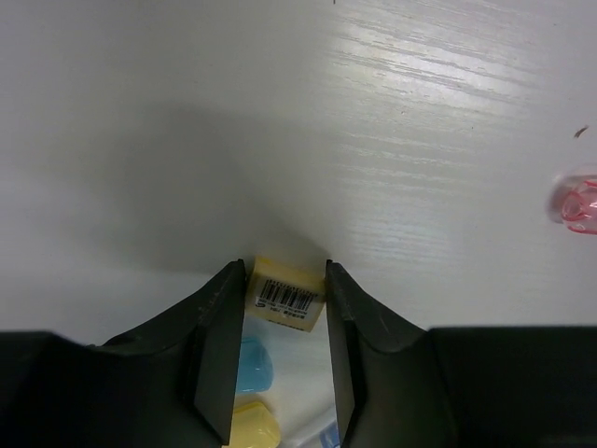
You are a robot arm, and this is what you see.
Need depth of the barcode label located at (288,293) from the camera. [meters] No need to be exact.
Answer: Looks like 0.15 m.
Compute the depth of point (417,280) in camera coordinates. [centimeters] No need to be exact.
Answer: Estimated at 16 cm.
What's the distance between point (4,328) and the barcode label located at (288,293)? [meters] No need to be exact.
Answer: Best guess: 0.13 m.
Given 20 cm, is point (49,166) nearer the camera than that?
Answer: Yes
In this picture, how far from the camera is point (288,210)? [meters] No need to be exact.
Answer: Close to 0.14 m.
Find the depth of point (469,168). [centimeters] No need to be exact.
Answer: The depth is 14 cm.
